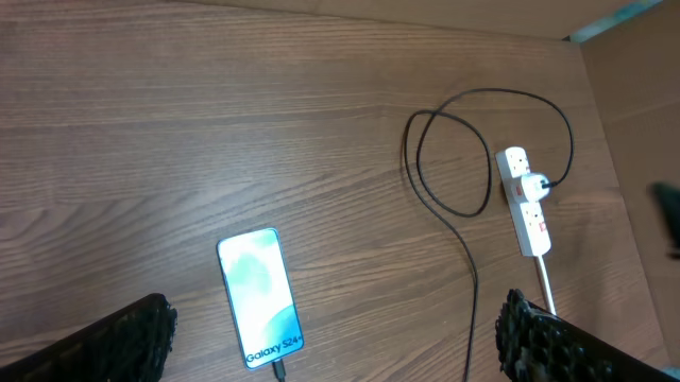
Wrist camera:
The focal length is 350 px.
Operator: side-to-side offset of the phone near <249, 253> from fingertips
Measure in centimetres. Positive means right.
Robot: -11.5
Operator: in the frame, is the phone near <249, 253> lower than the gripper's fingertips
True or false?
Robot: false
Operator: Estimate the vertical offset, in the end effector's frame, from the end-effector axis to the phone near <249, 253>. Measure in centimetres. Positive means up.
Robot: -18.6
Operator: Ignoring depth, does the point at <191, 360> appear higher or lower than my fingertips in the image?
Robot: lower
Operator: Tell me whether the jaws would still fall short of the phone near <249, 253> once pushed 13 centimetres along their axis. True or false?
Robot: true
